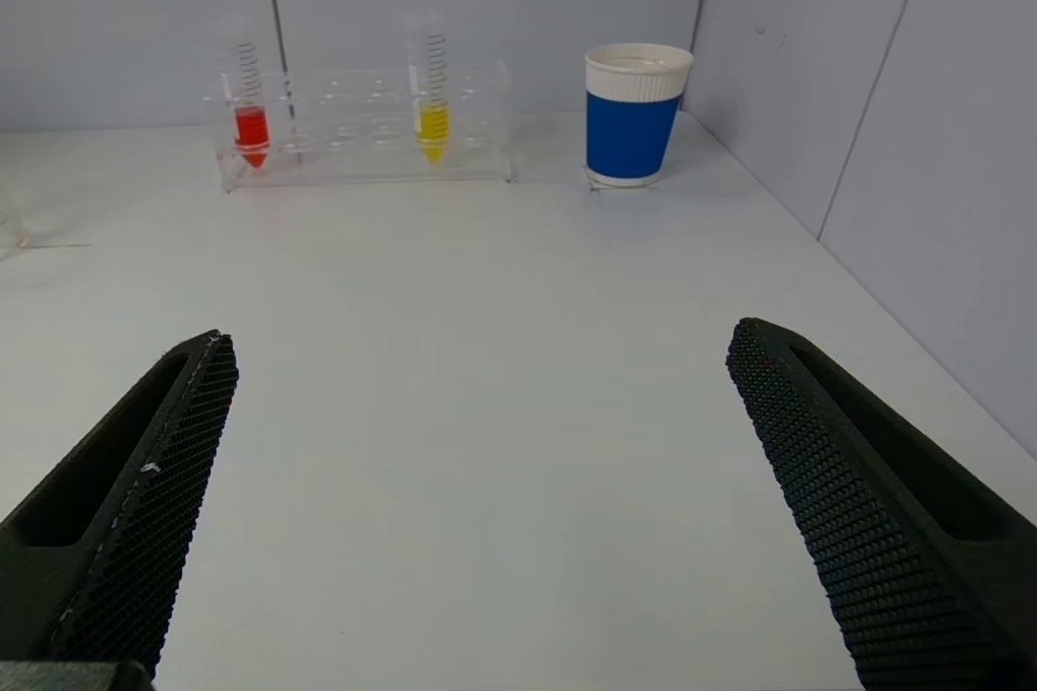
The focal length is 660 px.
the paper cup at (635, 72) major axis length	10.9 cm
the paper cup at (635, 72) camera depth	45.4 cm
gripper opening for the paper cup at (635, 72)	6.2 cm
